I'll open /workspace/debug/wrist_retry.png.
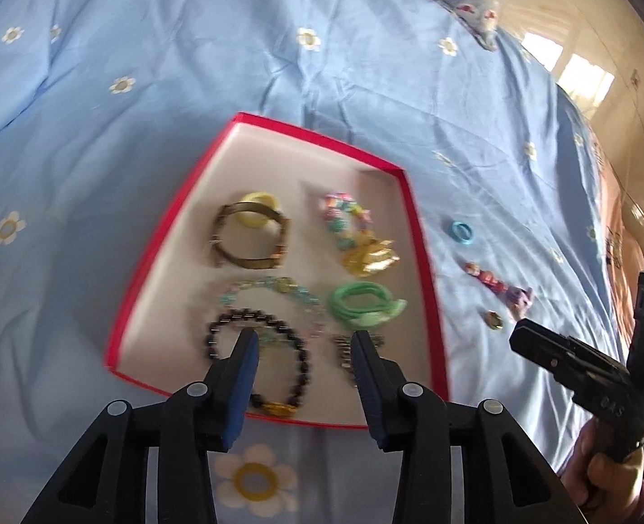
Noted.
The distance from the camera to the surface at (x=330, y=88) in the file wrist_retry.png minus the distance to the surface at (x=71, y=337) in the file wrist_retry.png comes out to twenty-nine centimetres.
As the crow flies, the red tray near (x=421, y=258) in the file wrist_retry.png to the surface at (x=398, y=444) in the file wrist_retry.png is twenty centimetres.
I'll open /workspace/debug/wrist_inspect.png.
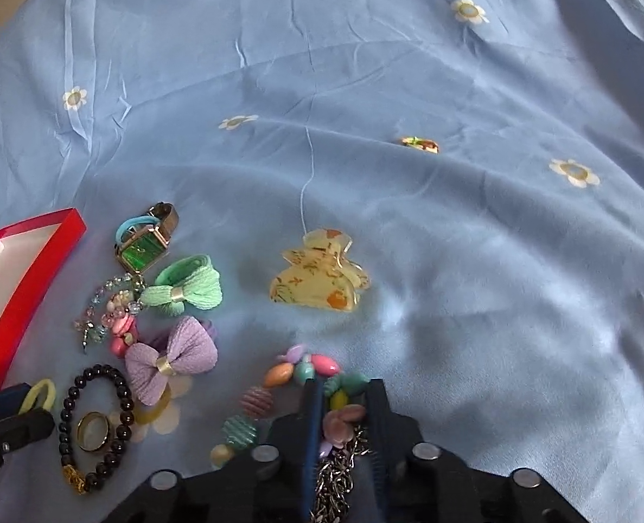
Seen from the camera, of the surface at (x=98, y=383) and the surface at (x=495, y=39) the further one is the surface at (x=495, y=39).
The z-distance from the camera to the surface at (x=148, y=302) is sixteen centimetres.
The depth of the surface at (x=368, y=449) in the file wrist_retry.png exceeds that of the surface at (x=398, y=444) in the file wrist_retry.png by eight centimetres.
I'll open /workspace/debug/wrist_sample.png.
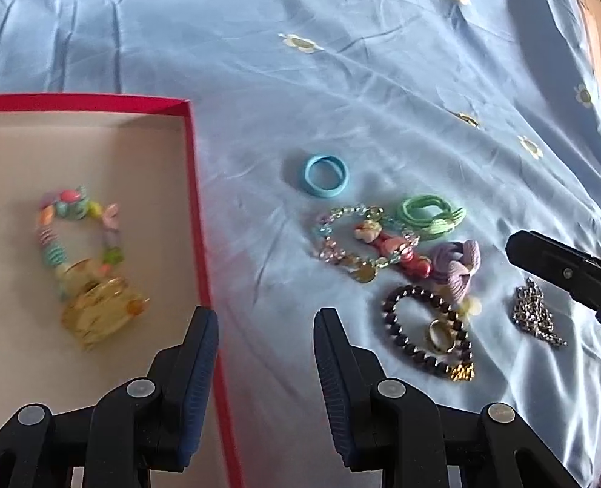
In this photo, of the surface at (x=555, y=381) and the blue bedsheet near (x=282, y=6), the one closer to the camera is the surface at (x=555, y=381).
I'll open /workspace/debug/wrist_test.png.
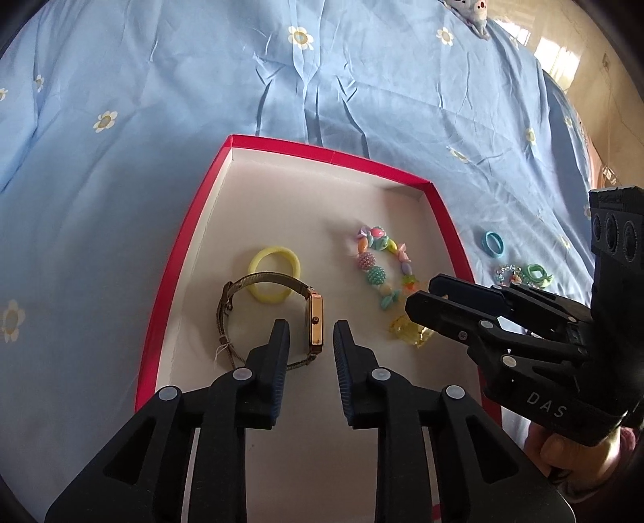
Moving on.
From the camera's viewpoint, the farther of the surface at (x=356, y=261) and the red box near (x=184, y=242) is the surface at (x=356, y=261).
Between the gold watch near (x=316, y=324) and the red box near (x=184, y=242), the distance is nine centimetres.
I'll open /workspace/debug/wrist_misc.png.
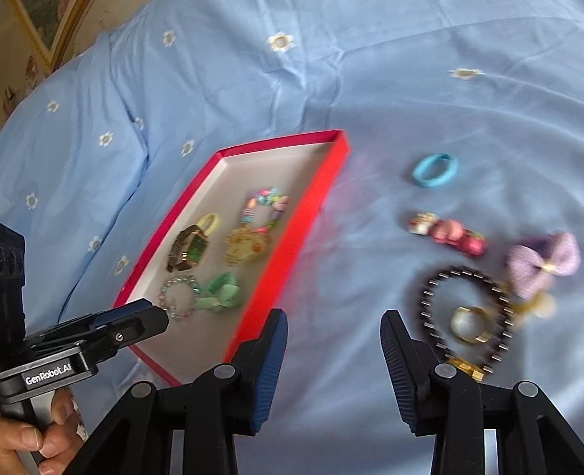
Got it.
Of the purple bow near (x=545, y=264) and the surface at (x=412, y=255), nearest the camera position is the purple bow near (x=545, y=264).
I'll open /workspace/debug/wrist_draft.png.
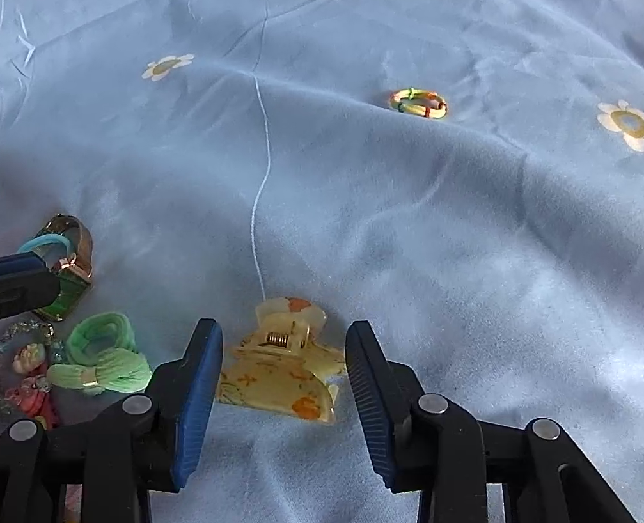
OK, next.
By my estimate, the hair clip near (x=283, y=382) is eleven centimetres from the camera.
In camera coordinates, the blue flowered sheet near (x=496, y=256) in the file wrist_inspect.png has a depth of fifteen centimetres.
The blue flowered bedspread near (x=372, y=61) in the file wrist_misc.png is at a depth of thirty-nine centimetres.
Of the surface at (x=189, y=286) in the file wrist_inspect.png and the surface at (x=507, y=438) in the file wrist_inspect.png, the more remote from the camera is the surface at (x=189, y=286) in the file wrist_inspect.png.
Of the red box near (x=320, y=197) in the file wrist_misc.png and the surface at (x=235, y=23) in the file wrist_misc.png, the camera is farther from the surface at (x=235, y=23) in the file wrist_misc.png.
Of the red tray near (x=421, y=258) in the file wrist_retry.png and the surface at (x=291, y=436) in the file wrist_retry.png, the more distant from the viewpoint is the red tray near (x=421, y=258) in the file wrist_retry.png.
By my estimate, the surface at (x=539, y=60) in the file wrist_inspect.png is thirty centimetres from the camera.
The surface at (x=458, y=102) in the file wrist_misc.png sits twenty-five centimetres from the camera.
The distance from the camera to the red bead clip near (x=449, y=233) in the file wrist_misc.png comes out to seventeen centimetres.
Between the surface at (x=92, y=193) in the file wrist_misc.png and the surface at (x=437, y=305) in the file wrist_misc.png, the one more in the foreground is the surface at (x=437, y=305) in the file wrist_misc.png.
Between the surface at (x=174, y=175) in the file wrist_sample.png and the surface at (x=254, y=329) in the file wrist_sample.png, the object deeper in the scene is the surface at (x=174, y=175) in the file wrist_sample.png.
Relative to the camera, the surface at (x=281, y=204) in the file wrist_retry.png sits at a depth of twenty-five centimetres.
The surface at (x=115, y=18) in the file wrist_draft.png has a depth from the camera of thirty centimetres.
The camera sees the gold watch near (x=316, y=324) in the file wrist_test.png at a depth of thirteen centimetres.
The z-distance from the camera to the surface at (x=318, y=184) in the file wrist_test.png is twenty-two centimetres.
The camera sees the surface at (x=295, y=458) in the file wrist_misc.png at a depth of thirteen centimetres.
